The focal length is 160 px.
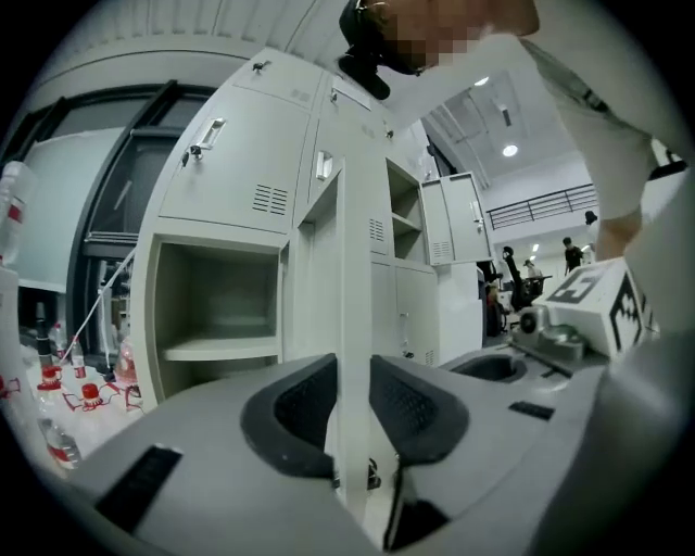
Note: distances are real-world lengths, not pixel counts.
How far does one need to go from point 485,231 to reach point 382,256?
47.7 cm

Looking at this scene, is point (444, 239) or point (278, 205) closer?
point (278, 205)

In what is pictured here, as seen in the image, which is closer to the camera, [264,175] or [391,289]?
[264,175]

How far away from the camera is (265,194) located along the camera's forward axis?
291mm

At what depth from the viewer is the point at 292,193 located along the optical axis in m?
0.33

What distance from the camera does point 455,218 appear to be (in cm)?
61.2

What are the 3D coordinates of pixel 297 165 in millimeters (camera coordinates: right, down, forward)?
(-128, -266, 339)

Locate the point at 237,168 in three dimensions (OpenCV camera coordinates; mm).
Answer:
(-227, -217, 256)

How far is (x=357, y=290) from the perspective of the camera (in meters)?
0.11

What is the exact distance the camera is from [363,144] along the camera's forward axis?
50.2cm

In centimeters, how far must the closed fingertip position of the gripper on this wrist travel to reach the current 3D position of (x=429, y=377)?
5.3

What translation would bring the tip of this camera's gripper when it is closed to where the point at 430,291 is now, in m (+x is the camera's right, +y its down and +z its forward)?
(0.329, 0.011, 0.537)

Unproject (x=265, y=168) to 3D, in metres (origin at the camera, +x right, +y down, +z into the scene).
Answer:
(-0.182, -0.232, 0.292)

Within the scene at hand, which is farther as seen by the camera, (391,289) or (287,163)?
(391,289)

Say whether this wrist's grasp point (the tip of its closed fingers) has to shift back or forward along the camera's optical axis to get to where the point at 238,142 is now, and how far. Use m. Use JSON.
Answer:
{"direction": "forward", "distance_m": 0.144}

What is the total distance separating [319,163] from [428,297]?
0.61m

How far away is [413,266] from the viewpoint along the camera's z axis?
1.903 feet

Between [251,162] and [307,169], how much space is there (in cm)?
13.4

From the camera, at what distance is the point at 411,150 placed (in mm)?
760

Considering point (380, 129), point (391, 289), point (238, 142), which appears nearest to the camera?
point (238, 142)

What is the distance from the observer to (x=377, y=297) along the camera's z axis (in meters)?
0.45

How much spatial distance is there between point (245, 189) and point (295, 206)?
0.356 feet

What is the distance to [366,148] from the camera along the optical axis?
1.676 ft

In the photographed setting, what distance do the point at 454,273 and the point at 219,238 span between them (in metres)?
0.96

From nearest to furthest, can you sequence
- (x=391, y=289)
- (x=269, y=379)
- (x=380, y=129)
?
1. (x=269, y=379)
2. (x=391, y=289)
3. (x=380, y=129)

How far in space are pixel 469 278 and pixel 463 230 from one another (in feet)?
1.48

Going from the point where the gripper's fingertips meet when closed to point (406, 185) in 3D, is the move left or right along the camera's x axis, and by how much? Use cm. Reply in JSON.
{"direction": "right", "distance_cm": 27.8}
